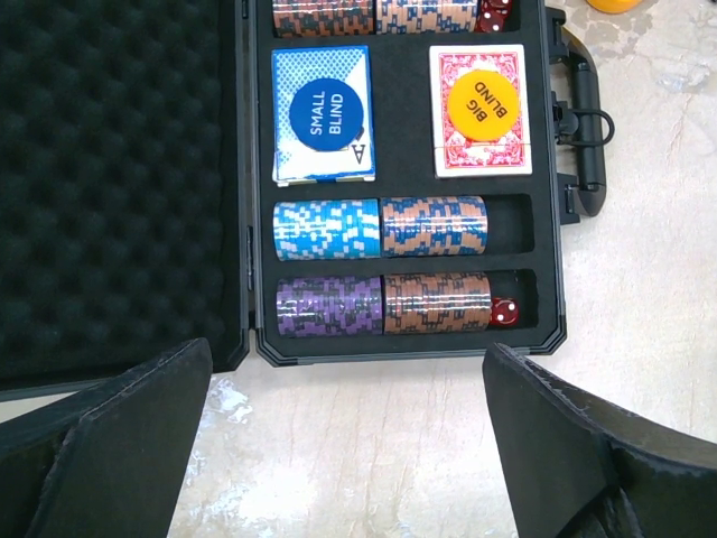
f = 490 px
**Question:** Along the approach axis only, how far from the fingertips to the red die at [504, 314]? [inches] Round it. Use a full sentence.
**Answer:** The gripper's remaining advance to be level with the red die at [504, 314] is 5 in.

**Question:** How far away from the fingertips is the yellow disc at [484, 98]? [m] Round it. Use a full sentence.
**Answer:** The gap between the jaw tips and the yellow disc at [484, 98] is about 0.24 m.

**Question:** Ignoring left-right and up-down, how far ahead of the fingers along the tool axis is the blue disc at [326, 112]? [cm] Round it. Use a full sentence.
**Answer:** Along the gripper's pointing direction, the blue disc at [326, 112] lies ahead of the fingertips by 21 cm.

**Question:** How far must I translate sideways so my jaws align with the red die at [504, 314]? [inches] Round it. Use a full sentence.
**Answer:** The horizontal offset in the image from the tool tip to the red die at [504, 314] is 4 in right.

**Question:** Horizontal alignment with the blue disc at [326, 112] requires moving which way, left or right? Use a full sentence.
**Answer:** To center on the blue disc at [326, 112], the arm must translate left.

